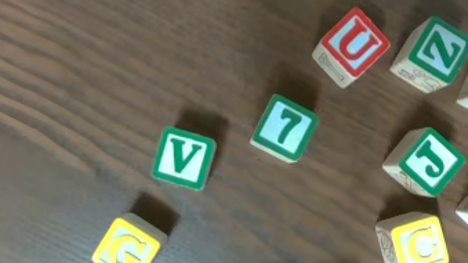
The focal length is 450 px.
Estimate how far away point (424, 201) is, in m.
0.291
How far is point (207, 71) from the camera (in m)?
0.282
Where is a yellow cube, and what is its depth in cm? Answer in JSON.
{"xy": [131, 242], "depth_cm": 25.7}
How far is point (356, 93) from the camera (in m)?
0.286
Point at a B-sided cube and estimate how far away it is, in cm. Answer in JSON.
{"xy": [424, 162], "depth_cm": 26.0}
